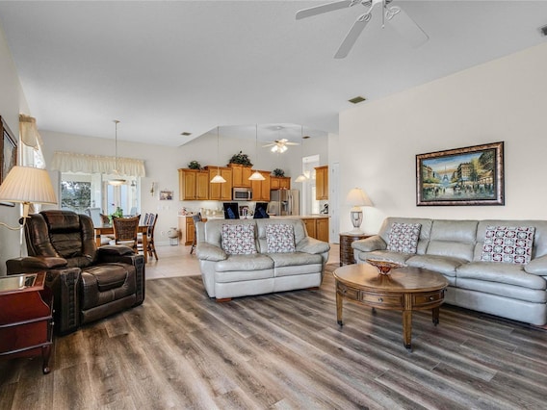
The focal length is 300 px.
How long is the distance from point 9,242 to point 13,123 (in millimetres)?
1437

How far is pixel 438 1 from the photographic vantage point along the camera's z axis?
2584mm

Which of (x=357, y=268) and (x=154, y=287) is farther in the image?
(x=154, y=287)

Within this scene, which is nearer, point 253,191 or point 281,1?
point 281,1

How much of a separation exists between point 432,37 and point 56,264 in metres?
4.24

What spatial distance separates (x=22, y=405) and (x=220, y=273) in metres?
1.96

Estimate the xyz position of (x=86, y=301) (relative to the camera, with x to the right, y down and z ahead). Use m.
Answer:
(-1.69, 0.88, 2.82)

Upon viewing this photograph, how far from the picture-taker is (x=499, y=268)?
9.29 feet

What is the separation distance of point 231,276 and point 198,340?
1010 millimetres

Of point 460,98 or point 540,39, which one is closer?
point 540,39

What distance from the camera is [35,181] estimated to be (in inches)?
91.9

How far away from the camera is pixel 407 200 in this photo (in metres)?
4.65

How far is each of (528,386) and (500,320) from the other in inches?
46.4

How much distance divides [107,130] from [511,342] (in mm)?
7825

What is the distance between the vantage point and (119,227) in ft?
17.4

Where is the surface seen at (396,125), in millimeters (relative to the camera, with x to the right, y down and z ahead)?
(1972, -1272, 4801)

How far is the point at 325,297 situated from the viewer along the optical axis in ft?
12.0

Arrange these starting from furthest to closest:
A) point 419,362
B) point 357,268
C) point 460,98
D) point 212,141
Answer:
point 212,141 → point 460,98 → point 357,268 → point 419,362

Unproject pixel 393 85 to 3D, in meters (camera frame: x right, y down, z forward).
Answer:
(1.77, -1.76, 4.41)

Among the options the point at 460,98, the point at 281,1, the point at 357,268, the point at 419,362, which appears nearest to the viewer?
the point at 419,362

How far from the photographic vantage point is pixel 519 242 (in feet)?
9.99

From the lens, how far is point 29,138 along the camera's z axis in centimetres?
413

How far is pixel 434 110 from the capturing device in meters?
4.29
